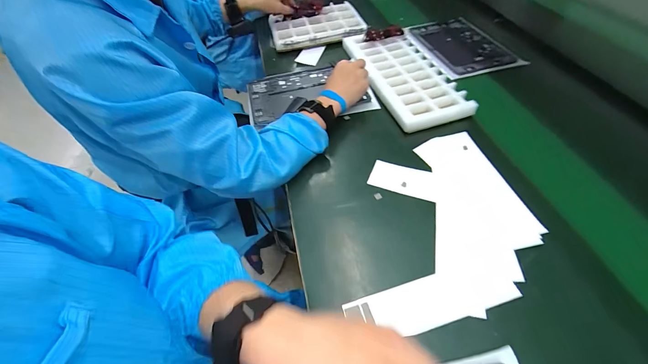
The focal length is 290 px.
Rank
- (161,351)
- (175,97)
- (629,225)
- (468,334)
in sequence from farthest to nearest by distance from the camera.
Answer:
(629,225)
(175,97)
(468,334)
(161,351)

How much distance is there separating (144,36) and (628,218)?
36.56 inches

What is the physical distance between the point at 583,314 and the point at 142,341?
48.2 centimetres

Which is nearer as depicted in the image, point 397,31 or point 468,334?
point 468,334

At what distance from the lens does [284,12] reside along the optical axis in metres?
0.852

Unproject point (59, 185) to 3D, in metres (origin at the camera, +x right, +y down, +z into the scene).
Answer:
(-0.204, 0.003, 0.224)

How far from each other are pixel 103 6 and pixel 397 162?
474 mm

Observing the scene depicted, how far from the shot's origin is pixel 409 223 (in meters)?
0.443

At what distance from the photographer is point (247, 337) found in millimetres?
222

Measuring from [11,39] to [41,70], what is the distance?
0.053 metres

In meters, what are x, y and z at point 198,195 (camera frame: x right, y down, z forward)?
(-0.273, 0.029, 0.633)

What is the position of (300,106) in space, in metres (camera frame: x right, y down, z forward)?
(-0.044, -0.145, 0.553)

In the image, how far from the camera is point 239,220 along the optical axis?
28.17 inches

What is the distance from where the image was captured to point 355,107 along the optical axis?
613 millimetres

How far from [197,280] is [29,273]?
129mm

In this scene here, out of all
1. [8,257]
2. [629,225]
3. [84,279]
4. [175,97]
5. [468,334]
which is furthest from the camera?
[629,225]

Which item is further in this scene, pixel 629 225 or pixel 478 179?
pixel 629 225

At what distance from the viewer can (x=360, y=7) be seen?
40.12 inches

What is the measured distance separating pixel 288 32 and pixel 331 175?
494mm

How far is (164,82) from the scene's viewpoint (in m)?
0.373

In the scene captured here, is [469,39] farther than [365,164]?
Yes

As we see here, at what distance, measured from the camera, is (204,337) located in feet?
0.929

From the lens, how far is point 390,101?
59.2 cm
